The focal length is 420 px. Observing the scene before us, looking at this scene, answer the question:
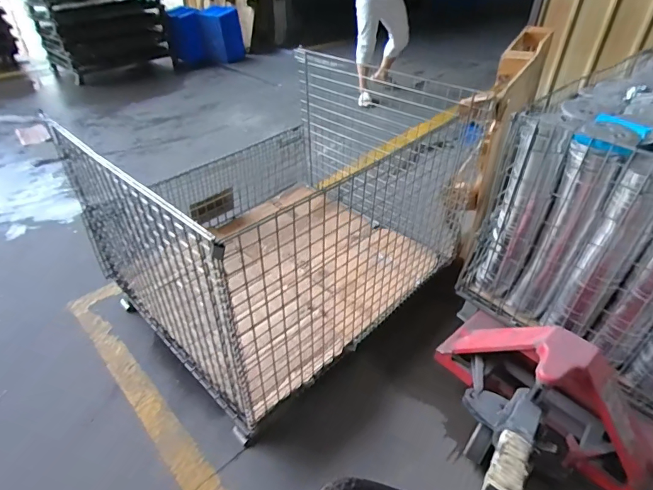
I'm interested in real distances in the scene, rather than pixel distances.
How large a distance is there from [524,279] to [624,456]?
0.604 m

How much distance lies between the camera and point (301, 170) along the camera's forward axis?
2437 mm

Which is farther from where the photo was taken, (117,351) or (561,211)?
(117,351)

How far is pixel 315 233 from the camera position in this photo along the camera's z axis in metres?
1.057

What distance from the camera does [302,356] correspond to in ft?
4.314

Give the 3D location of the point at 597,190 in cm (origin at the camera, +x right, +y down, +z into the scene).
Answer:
(76.6, -15.4, 121.9)

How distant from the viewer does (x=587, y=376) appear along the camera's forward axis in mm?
1099

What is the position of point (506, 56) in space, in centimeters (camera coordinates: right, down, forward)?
(80.9, -84.9, 192.2)

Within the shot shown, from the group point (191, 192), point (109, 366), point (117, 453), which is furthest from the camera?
point (191, 192)

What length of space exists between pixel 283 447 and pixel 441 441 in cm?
54.3

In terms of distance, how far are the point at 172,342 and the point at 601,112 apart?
159.6 cm

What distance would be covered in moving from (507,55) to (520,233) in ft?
3.126

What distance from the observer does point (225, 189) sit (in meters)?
2.112

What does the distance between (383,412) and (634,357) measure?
2.726 feet

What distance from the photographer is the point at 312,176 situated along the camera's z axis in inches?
96.02

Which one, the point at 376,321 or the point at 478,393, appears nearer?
the point at 478,393

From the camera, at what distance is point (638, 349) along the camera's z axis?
1.353 m

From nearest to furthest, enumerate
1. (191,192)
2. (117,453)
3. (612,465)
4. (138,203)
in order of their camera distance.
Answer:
(138,203) → (612,465) → (117,453) → (191,192)

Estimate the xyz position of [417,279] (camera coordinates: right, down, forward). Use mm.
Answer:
(380, 144, 1768)

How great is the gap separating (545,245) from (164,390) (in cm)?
148.1

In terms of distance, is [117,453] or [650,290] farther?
[117,453]

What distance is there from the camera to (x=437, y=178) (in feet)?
4.803

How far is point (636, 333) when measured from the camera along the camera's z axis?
1.330 metres
